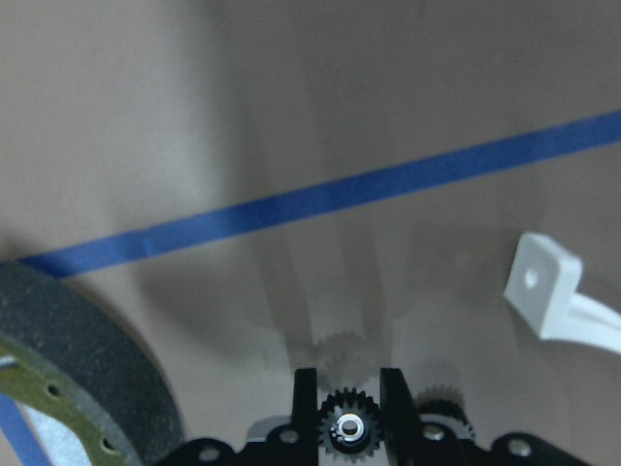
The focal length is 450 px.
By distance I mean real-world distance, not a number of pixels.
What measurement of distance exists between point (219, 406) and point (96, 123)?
10.5cm

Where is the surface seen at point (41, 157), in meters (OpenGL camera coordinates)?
(-0.080, 0.023, -0.133)

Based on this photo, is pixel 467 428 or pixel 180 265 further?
pixel 467 428

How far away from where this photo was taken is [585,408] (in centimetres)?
17.6

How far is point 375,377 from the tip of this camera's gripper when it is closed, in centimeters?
1.3

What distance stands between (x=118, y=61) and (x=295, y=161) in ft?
0.186

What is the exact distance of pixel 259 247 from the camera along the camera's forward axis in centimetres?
14.6

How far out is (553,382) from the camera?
0.171 meters

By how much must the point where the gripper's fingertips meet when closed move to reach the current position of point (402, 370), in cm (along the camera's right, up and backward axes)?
(2.0, 0.8, -0.4)

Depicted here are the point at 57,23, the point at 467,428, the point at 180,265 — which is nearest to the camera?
the point at 57,23

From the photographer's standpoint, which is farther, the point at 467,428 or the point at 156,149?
the point at 467,428

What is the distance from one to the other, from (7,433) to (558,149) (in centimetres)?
21.4

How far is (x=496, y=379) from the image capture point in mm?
168

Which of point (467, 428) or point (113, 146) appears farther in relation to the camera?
point (467, 428)

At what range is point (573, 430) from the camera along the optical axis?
0.588 ft

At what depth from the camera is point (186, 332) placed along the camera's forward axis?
15.4 centimetres

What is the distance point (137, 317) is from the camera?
15.1 centimetres

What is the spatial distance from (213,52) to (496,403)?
158mm

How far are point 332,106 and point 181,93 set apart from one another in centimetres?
4.4

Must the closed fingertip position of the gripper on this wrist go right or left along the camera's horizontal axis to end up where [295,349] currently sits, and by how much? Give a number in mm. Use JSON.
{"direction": "left", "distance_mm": 19}

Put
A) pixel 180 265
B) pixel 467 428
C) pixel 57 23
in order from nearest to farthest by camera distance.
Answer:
1. pixel 57 23
2. pixel 180 265
3. pixel 467 428

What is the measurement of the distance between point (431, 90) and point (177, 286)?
101 mm

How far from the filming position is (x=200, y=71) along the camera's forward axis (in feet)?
0.420

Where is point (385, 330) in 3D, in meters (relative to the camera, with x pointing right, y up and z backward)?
(0.026, -0.034, -0.159)

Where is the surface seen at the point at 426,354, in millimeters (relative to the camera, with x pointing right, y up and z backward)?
(41, -43, -163)

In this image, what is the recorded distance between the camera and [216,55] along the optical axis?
0.127m
